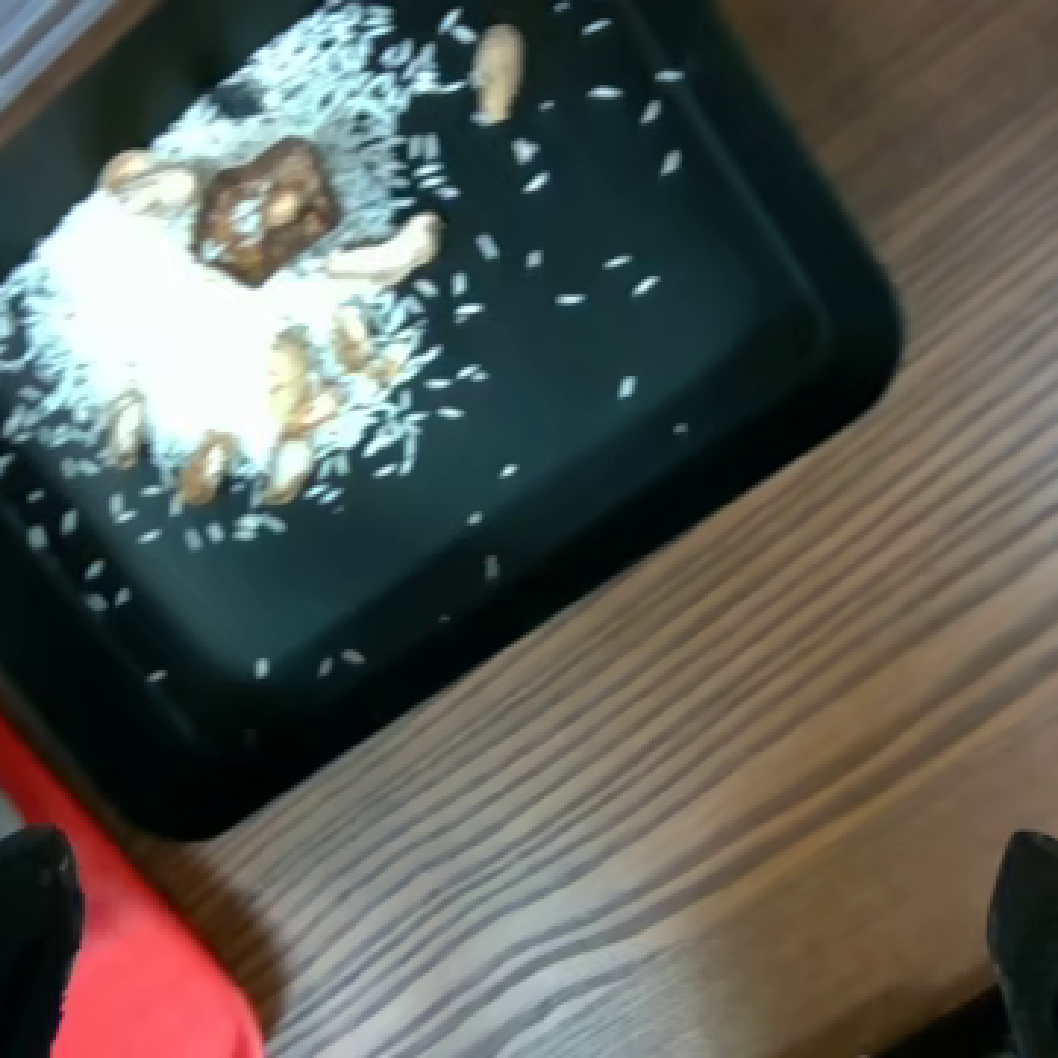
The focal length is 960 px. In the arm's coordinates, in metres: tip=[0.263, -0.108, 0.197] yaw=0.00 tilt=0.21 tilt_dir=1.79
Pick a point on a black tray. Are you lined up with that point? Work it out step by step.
Black tray: at (762, 339)
Spot straight below the gripper: (569, 492)
Gap right in the picture ≈ 0.056 m
Gap up in the picture ≈ 0.047 m
Picture right, in the arm's axes = (cos(yaw), sin(yaw)) = (cos(0.00), sin(0.00)) = (1.000, 0.000)
Picture up, in the arm's axes = (-sin(yaw), cos(yaw)) = (0.000, 1.000)
Move = gap right × picture right + gap up × picture up = 0.056 × (1.000, 0.000) + 0.047 × (0.000, 1.000) = (0.056, 0.047) m
Target = tip + move = (0.263, -0.108) + (0.056, 0.047) = (0.319, -0.061) m
Distance to move = √(0.056² + 0.047²) = 0.073 m
Lined up (within 0.02 m)? 0.073 ≥ 0.02, so no
